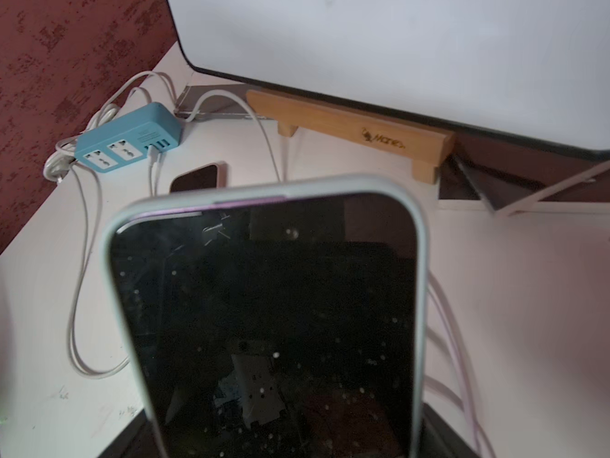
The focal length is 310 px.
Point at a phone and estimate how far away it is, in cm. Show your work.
Position in the image: (267, 333)
Opposite edges: (125, 350), (424, 350)
Span in pixels = 424 - 125 = 299 px
Real span ≈ 7.9 cm
Depth = focal length * real span / span in pixels = 310 * 7.9 / 299 = 8.2 cm
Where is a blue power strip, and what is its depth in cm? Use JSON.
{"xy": [129, 138], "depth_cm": 41.4}
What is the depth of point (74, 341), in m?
0.37
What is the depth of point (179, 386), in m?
0.09
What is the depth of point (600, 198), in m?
0.20
